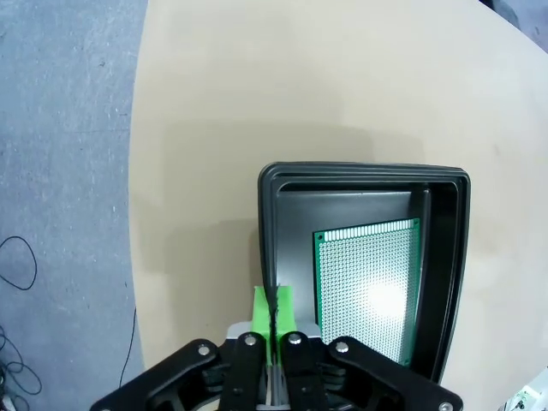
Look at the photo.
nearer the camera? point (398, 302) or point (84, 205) Comparing how far point (398, 302) and point (84, 205) are from the camera, the nearer is point (398, 302).
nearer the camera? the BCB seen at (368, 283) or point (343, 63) Comparing how far the BCB seen at (368, 283) and point (343, 63) are from the camera, the nearer is the BCB seen at (368, 283).
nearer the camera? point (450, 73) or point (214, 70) Comparing how far point (450, 73) and point (214, 70) are from the camera, the nearer is point (214, 70).
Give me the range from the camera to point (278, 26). From the lens, point (278, 26) is about 0.184 m away.
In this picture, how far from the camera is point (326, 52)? From the viewpoint of this photo, point (326, 52) is 0.195 m away.
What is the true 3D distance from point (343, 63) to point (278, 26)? Point (343, 63) and point (278, 26) sit about 0.053 m from each other.
